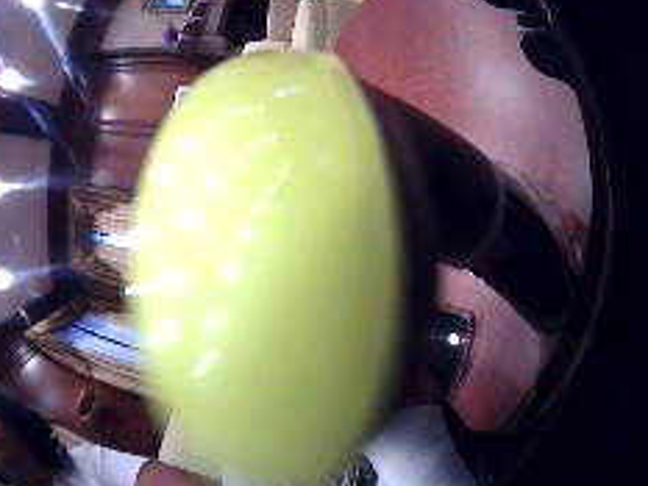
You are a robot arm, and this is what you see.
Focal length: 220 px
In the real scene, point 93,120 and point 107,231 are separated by 2.04 meters, point to point.
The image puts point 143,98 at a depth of 1.99 meters.
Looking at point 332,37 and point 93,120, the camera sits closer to point 332,37.
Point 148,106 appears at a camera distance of 2.07 meters.
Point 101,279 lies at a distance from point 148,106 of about 3.37 meters.
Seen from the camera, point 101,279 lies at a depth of 2.59 meters.
